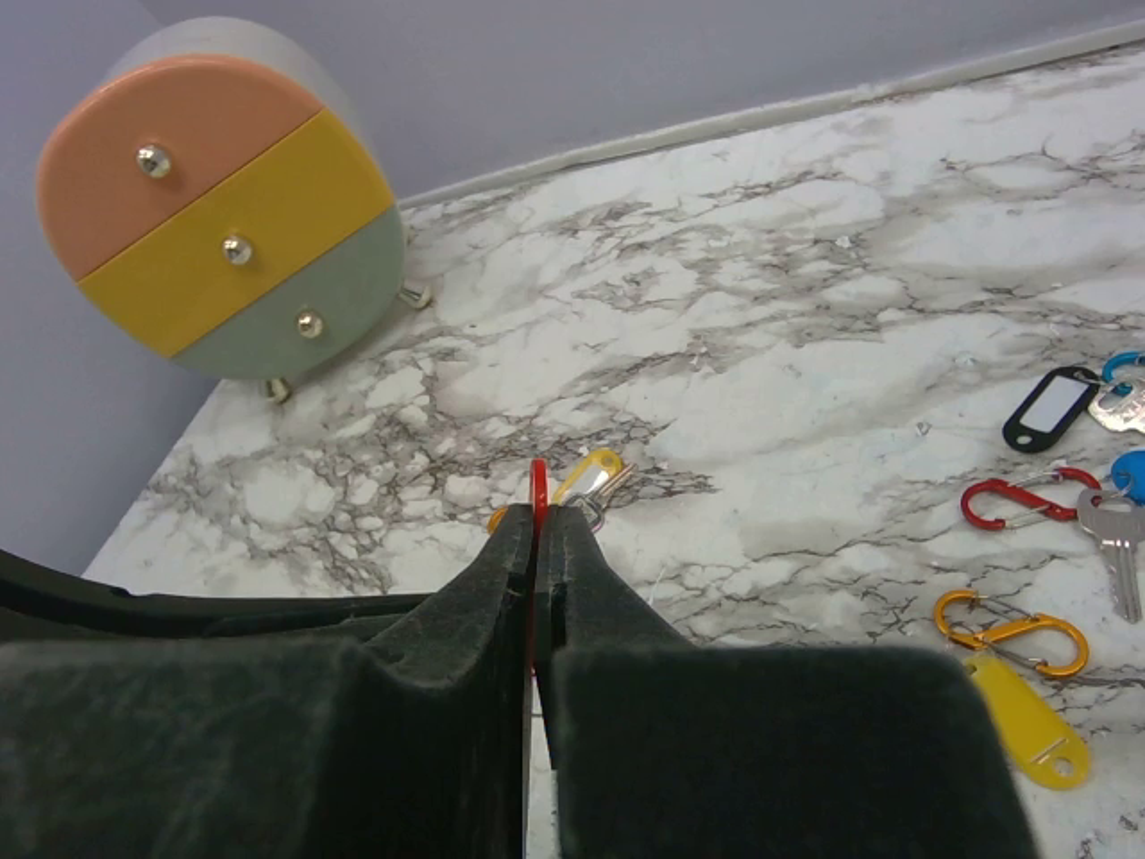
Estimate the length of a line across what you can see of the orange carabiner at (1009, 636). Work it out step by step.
Actual size ≈ 2.0 cm
Edges: (1003, 656), (1019, 608)
Size in pixels = sqrt((1019 - 1003)^2 + (656 - 608)^2) = 51 px
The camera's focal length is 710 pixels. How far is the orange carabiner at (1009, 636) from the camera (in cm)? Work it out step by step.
Depth = focal length * actual size / size in pixels = 710 * 2.0 / 51 = 27.8 cm
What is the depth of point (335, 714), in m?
0.032
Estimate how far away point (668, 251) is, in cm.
50.6
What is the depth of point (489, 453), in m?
0.462
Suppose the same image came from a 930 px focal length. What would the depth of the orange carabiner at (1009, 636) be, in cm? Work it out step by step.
Depth = focal length * actual size / size in pixels = 930 * 2.0 / 51 = 36.5 cm
